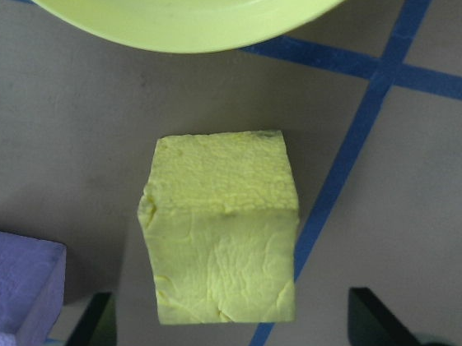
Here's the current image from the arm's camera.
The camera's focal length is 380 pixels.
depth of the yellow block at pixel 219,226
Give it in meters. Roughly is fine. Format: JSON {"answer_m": 0.14}
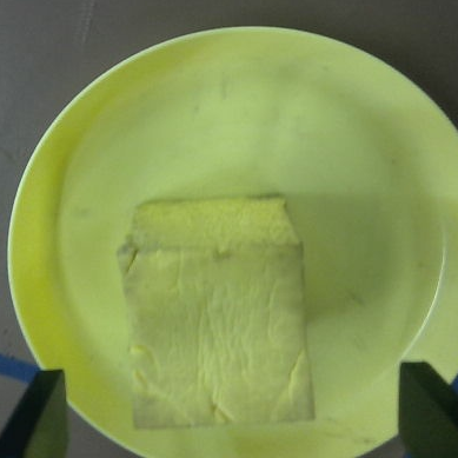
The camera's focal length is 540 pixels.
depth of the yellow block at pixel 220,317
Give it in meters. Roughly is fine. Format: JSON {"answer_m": 0.17}
